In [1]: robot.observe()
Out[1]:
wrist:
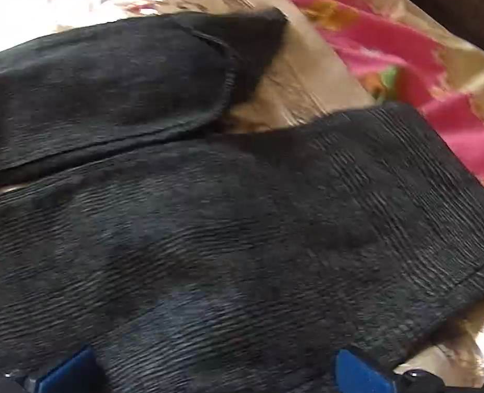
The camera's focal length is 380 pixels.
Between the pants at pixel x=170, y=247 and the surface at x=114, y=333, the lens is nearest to the surface at x=114, y=333.
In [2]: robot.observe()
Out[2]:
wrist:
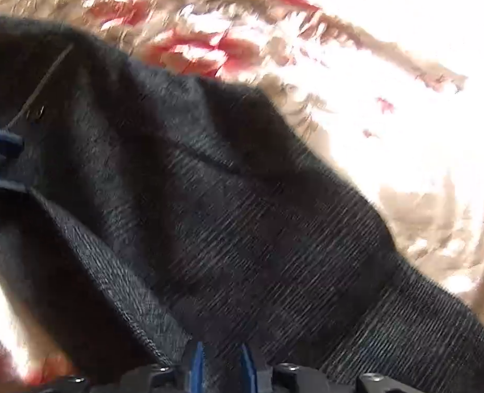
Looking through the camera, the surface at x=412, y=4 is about 399 mm away.
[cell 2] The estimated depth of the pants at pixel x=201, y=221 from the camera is 225 mm.
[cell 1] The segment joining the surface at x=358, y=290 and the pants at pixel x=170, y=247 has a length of 84 mm.
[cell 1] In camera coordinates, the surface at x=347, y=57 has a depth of 305 mm.
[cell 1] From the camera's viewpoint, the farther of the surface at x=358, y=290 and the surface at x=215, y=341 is the surface at x=358, y=290.
